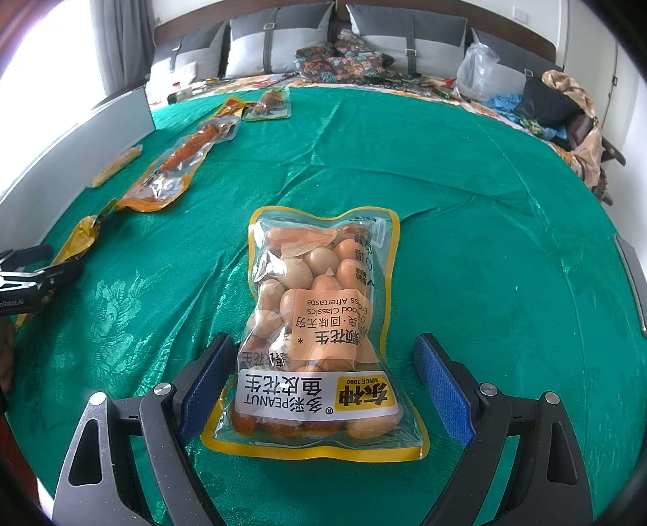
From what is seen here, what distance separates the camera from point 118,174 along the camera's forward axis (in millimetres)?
252

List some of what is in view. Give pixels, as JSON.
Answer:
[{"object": "clear peanut bag", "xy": [320, 338]}]

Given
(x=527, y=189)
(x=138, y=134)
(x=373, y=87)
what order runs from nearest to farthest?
(x=527, y=189) < (x=138, y=134) < (x=373, y=87)

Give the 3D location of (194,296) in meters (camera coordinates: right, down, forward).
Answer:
(-0.075, 0.019, 0.133)

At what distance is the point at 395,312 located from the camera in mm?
126

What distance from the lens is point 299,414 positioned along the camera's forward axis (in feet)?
0.24

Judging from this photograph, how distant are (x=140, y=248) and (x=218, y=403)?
139 millimetres

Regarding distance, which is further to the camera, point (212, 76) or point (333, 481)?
point (212, 76)

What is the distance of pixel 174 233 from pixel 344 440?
17.4 cm

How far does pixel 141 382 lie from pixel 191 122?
0.41 meters

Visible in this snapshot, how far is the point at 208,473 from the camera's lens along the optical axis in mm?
74

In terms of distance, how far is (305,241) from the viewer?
0.13 m

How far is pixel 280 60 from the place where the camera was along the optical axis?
0.90 m

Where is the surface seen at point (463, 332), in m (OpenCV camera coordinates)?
(0.075, 0.037, 0.117)

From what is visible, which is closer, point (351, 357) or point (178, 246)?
point (351, 357)

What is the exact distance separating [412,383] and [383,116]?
338mm

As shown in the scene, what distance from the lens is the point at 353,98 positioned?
37.8 cm

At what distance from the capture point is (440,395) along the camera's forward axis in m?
0.08
